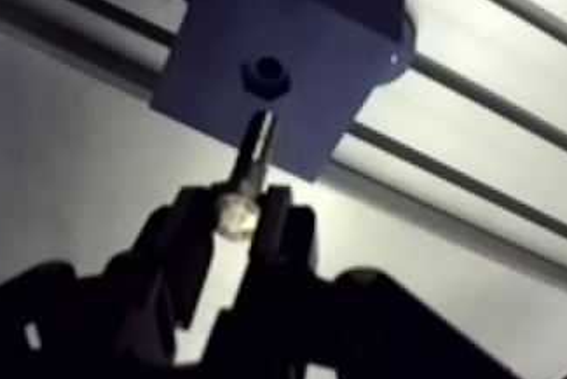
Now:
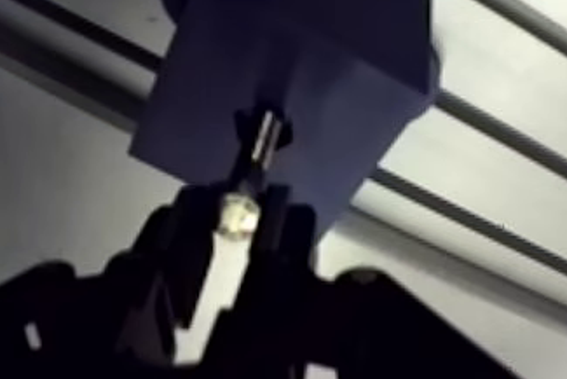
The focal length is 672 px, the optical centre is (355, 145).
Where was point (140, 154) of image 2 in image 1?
[159, 108]
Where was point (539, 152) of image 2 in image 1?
[509, 111]
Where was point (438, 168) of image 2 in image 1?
[419, 126]
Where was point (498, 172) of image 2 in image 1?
[472, 128]
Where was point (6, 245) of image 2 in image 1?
[27, 214]
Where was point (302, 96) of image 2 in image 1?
[295, 52]
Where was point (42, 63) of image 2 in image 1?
[65, 42]
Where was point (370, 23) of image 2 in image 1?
out of view
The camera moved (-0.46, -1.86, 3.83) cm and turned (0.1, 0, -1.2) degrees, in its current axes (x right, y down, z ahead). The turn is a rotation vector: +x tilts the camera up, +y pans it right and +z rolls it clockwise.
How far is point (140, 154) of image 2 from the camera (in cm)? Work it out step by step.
In image 1: (159, 108)
Lens distortion: too large to triangulate
Depth ≈ 21.8 cm
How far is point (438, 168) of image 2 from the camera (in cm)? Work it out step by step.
In image 1: (419, 126)
Lens distortion: small
Without the rotation = (419, 126) rotated by (-0.1, 0, 1.2) degrees = (419, 129)
Disparity in y = 129 − 168 = -39 px
Pixels from centre = 129 − 145 = -16 px
Depth = (focal length × move down − pixels from centre × move ahead) / disparity = (672 × (-1.86) − (-16) × 3.83) / (-39) = (-1249.92 − (-61.28)) / (-39) = -1188.64 / (-39) = 30.5 cm
